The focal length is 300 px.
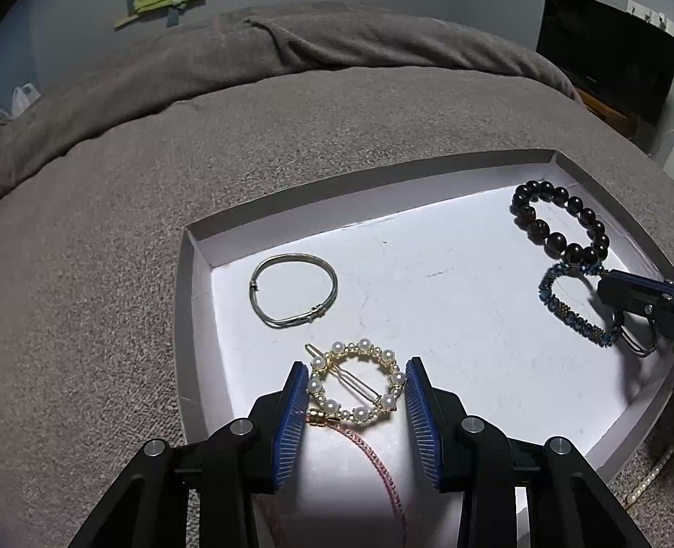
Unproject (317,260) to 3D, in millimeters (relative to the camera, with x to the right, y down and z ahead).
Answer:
(-11, -7, 167)

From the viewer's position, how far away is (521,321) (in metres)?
0.138

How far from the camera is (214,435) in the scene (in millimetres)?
71

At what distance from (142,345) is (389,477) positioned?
14.6 centimetres

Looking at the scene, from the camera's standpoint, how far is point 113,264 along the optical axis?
18.6 cm

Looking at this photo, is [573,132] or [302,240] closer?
[302,240]

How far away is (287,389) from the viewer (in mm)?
98

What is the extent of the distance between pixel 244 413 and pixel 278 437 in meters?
0.052

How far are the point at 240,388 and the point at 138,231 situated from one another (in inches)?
6.60

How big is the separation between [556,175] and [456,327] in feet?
0.612

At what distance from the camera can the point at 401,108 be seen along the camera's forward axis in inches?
12.46

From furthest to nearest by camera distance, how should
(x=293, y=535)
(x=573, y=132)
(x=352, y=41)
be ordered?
(x=352, y=41), (x=573, y=132), (x=293, y=535)

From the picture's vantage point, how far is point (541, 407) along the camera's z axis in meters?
0.108

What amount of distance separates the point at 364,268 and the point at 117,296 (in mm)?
167

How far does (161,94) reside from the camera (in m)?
0.402

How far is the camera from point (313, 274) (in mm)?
164

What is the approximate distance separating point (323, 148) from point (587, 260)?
0.230 metres

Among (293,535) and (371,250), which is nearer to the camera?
(293,535)

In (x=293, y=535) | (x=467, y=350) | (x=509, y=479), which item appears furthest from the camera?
(x=467, y=350)

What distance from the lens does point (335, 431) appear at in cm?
11.2

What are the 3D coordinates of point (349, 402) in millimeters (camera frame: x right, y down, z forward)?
(5, 54, 120)

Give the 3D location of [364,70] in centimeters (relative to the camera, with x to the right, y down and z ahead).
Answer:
(4.0, -35.4, 43.7)

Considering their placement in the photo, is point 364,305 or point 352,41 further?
point 352,41
